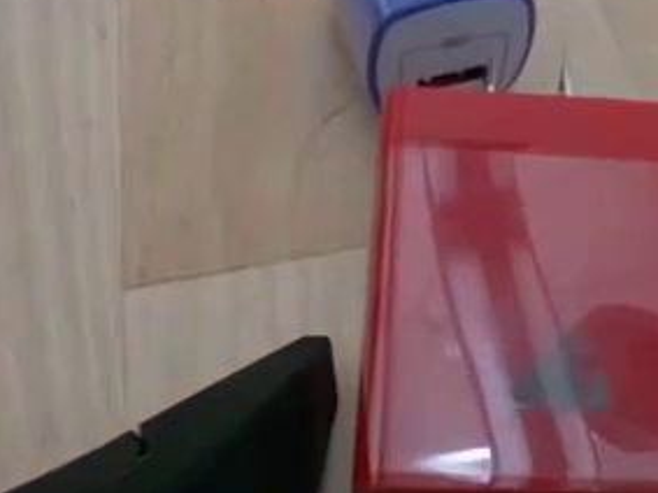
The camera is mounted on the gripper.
- What's the straight distance from pixel (366, 19) over to pixel (10, 131)? In centimetres, please. A rough figure will do.
- 7 cm
- Find the real distance, not the image one, between pixel (315, 319) and pixel (617, 1). In centimetres, please. A rough figure will do.
- 9 cm
- Say which is more distant from the camera: pixel (456, 173) or pixel (156, 84).
- Pixel (156, 84)
